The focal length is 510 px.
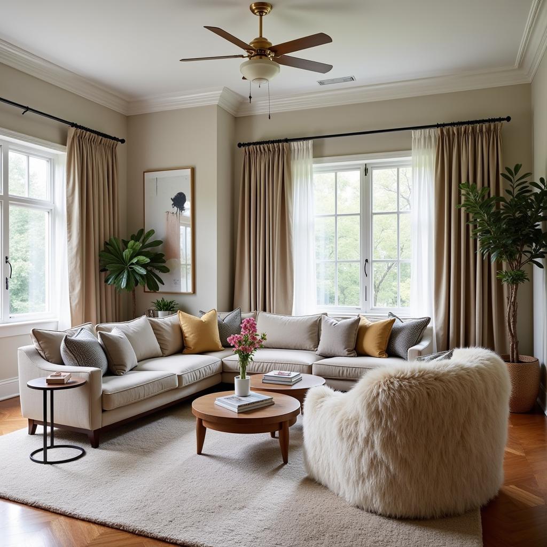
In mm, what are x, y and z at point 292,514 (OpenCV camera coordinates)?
(95, 1200, 2521)

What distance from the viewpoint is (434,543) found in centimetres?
223

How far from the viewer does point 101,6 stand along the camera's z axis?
3828 millimetres

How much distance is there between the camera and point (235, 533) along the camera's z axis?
7.67ft

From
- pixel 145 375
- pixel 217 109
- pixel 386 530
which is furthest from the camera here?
pixel 217 109

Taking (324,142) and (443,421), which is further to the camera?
(324,142)

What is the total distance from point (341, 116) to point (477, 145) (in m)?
1.52

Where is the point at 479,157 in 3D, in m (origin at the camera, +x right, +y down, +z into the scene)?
(2.06, -1.16, 5.07)

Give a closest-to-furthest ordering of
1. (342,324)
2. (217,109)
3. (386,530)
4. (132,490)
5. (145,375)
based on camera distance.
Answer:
(386,530)
(132,490)
(145,375)
(342,324)
(217,109)

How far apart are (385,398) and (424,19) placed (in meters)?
3.19

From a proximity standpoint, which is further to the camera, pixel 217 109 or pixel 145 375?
pixel 217 109

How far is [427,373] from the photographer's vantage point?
7.98 ft

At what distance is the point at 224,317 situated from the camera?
17.7 feet

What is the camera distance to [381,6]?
3.84m

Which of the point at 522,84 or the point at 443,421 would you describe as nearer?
the point at 443,421

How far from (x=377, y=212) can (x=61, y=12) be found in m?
3.56

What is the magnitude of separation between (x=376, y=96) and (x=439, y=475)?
4311 mm

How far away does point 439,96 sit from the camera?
5.34 metres

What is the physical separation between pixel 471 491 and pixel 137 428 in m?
2.48

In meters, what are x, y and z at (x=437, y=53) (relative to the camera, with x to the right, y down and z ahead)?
(1.53, -2.05, 4.71)

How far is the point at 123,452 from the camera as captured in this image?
3400 mm

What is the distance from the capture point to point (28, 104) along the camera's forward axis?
15.8ft

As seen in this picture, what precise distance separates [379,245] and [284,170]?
4.53 feet
